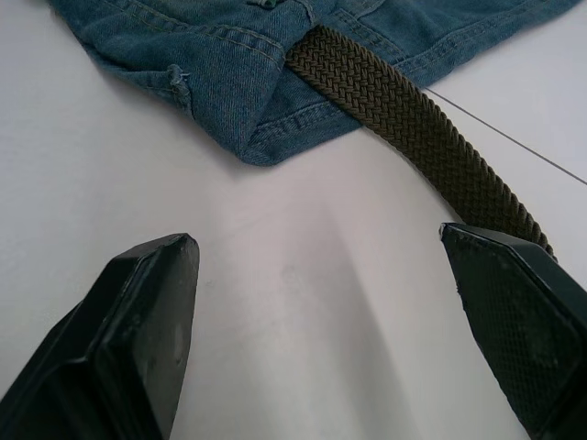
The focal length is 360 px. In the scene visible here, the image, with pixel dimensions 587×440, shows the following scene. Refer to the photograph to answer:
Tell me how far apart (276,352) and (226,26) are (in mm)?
148

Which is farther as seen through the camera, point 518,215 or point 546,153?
point 546,153

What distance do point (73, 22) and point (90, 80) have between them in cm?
3.8

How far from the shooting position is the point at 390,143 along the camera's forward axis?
20.0 cm

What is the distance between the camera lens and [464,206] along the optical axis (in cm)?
16.8

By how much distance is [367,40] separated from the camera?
21.9cm

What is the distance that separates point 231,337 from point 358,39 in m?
0.18

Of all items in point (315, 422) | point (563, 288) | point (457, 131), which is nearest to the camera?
point (563, 288)

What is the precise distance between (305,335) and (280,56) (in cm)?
12.8

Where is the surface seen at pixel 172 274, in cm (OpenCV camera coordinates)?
(-2.6, 1.2, 7.6)

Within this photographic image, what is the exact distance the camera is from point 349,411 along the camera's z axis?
0.13 meters

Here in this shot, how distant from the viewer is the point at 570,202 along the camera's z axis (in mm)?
194

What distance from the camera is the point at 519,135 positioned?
0.22m

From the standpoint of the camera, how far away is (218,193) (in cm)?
17.5

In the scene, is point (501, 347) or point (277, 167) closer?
point (501, 347)

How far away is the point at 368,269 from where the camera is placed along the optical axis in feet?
0.52

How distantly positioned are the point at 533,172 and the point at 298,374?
0.17m

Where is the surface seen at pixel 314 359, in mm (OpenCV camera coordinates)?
(8, 55, 138)

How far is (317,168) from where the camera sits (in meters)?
0.19

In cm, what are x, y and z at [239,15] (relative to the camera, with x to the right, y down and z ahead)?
(-2.7, -10.3, 18.1)

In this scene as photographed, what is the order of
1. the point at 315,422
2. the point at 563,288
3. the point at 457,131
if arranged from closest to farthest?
1. the point at 563,288
2. the point at 315,422
3. the point at 457,131

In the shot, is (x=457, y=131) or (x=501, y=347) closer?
(x=501, y=347)

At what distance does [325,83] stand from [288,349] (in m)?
0.14
